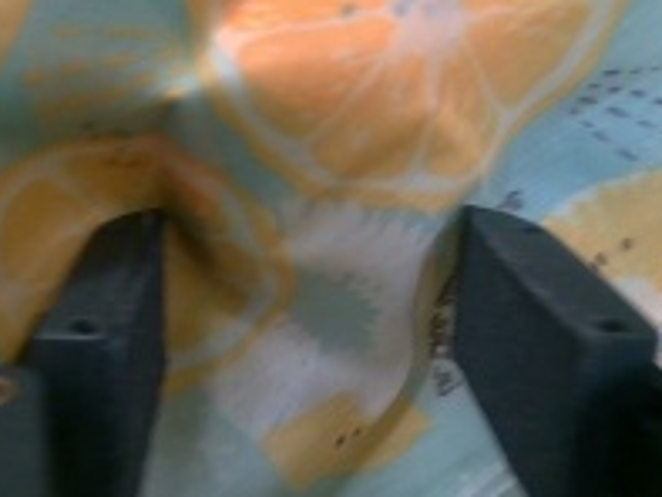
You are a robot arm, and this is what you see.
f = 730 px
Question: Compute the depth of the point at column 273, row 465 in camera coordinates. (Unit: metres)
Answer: 0.117 metres.

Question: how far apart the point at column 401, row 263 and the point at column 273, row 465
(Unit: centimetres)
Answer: 4.2 centimetres.

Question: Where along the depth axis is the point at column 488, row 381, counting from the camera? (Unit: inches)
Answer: 3.6 inches.

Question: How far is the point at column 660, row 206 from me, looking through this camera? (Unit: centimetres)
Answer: 11.5 centimetres.

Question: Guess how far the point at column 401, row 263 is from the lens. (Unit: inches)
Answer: 3.8 inches.

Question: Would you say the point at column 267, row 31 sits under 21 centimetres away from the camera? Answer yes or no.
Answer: Yes.

